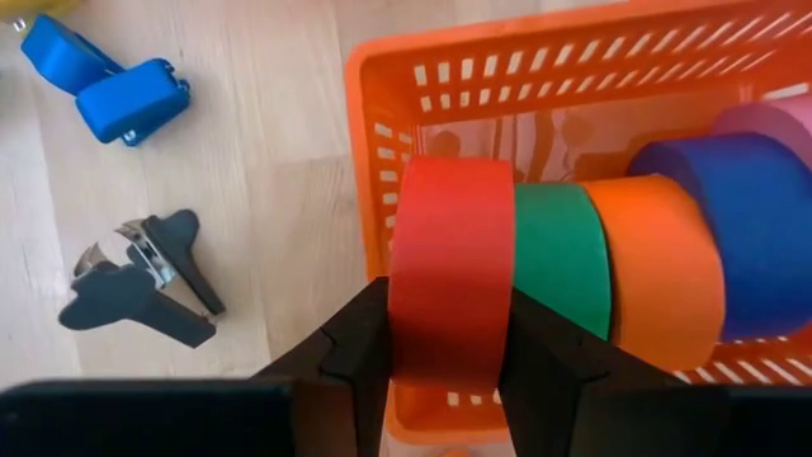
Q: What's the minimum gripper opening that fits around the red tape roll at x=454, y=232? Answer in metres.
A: 0.024 m
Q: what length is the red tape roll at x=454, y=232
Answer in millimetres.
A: 50 mm
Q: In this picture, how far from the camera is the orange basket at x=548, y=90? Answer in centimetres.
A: 14.1 cm
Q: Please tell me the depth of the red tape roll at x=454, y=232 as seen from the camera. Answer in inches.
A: 3.2 in
